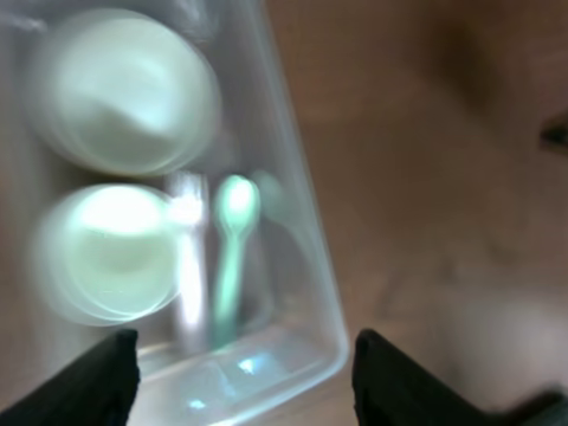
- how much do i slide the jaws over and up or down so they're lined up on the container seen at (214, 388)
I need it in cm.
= 2.3 to the left, 23.0 down
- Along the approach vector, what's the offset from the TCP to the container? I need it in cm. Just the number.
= 17.6
